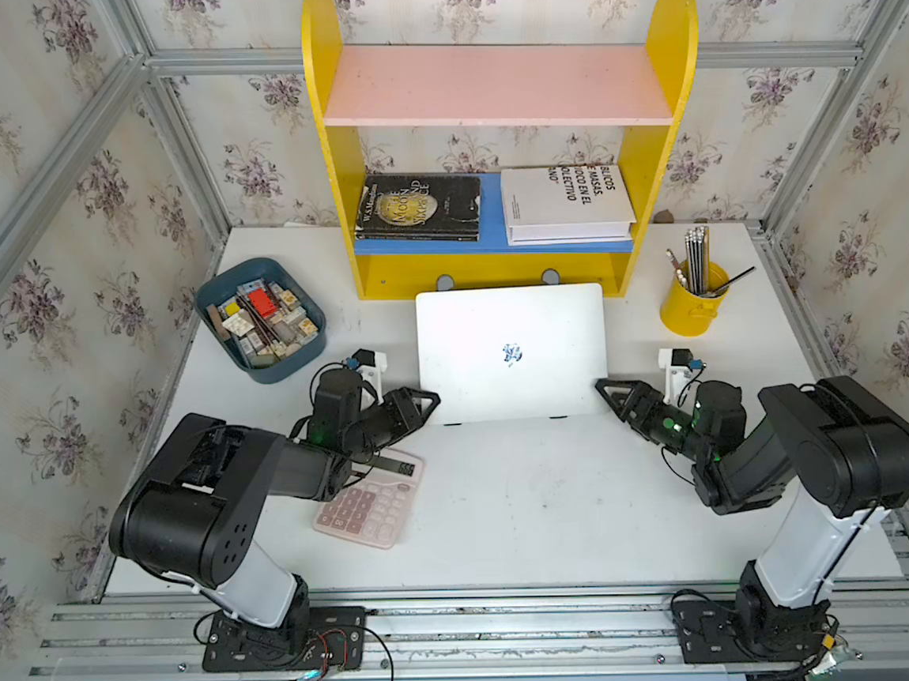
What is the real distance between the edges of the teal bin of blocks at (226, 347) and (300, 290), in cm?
16.1
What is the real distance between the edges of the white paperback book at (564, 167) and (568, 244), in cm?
15.4
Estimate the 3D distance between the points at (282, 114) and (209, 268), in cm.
36.7
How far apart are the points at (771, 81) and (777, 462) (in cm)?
72.4
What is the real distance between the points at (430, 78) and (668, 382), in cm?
57.9
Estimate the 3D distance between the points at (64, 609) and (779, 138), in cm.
138.8
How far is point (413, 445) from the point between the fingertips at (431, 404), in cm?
7.2
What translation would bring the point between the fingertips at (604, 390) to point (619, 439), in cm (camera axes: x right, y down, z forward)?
2.3, 7.7, -0.7
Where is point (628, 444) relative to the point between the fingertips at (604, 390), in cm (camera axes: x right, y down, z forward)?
3.6, 8.3, -1.5
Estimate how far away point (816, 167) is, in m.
1.13
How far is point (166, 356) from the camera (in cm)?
106.5
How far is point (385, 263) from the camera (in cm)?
115.4
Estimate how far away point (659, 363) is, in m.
0.89
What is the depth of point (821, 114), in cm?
106.4
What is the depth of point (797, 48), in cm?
96.5
